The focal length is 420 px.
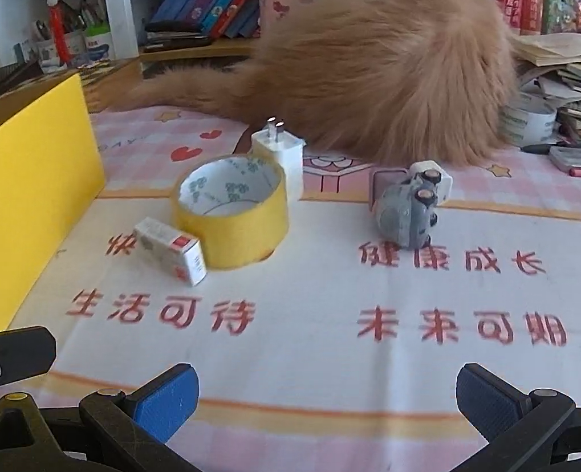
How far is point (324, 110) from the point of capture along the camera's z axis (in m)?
0.383

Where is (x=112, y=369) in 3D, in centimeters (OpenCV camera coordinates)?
(-10.5, 7.6, 22.6)

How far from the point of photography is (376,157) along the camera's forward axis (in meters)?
0.390

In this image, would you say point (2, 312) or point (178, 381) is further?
point (2, 312)

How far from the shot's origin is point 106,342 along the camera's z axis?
9.52 inches

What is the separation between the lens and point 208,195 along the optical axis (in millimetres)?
339

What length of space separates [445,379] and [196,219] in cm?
17.8

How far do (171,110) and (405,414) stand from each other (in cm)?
48.6

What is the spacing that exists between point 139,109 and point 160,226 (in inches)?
13.97

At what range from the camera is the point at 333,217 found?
1.075 feet

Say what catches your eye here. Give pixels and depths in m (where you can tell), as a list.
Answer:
- fluffy orange cat (387,63): 0.350 m
- small white carton (170,249): 0.265 m
- yellow cardboard box (0,195): 0.247 m
- yellow tape roll (230,210)
- white charger plug (280,153): 0.316 m
- grey toy car (406,213): 0.272 m

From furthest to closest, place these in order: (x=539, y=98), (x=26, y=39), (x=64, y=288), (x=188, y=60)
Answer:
(x=26, y=39)
(x=188, y=60)
(x=539, y=98)
(x=64, y=288)

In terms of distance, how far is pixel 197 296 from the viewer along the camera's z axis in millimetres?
270

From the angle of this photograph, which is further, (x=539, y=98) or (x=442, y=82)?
(x=539, y=98)

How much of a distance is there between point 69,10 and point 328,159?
835 millimetres

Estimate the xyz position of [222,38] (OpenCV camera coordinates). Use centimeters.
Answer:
(-12.8, -35.8, 71.0)

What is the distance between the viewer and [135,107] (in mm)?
568

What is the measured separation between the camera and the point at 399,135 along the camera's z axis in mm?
374
